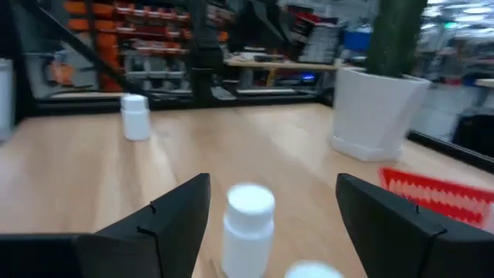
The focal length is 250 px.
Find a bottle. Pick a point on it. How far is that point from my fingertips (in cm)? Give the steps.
Where the fingertips would meet: at (272, 182), depth ≈ 10.9 cm
Bottle: at (248, 218), depth ≈ 17.6 cm
Ahead = object depth − fingertip depth = 17.6 − 10.9 = 6.7 cm
Right of the fingertips ≈ -1.0 cm
Down from the fingertips ≈ 3.7 cm
Straight-line distance = √(ahead² + right² + down²) = √(6.7² + (-1.0)² + 3.7²) = 7.7 cm
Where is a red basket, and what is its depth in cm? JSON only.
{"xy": [461, 201], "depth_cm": 26.1}
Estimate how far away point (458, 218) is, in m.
0.261
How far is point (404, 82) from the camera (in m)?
0.365
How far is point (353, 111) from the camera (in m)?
0.418
